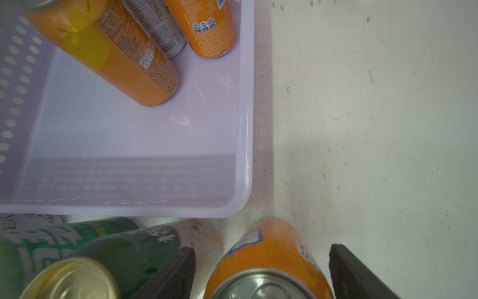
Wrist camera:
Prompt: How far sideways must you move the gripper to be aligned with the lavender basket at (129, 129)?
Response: Left by 16.3 centimeters

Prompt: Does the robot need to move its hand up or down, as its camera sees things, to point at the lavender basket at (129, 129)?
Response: Up

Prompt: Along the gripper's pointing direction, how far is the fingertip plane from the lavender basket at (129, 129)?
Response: About 14.6 centimeters

